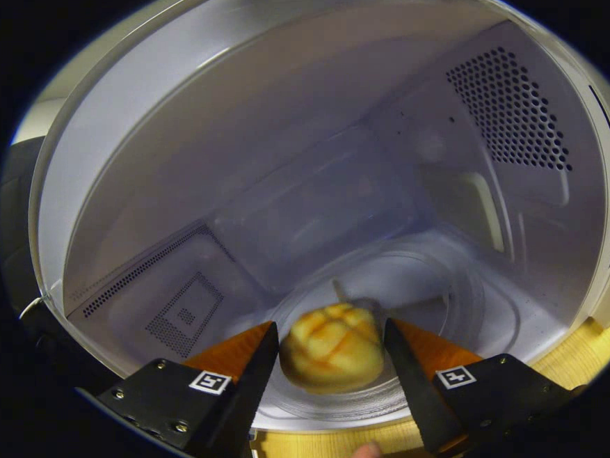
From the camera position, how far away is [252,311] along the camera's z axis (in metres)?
0.263

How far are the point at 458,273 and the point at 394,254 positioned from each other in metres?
0.081

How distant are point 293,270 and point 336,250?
0.065m

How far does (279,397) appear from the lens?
0.127 meters

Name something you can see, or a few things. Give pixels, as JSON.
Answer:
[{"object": "microwave", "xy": [310, 149]}, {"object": "single glass turntable", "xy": [477, 308]}]

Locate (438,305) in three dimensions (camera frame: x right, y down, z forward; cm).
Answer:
(9.8, 6.6, 14.0)

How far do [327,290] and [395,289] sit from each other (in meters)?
0.078

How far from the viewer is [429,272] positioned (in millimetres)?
173

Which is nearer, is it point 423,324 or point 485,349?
point 485,349

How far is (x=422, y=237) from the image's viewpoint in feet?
0.718

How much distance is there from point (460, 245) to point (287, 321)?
0.192 m

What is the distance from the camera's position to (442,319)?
12.9 centimetres

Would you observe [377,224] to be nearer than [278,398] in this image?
No

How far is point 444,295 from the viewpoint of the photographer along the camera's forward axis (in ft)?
0.469

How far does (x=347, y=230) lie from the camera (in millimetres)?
279

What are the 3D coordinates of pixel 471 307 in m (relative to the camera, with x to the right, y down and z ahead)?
(0.115, 0.064, 0.120)

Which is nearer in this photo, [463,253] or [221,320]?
[463,253]

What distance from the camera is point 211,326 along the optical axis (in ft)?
0.672
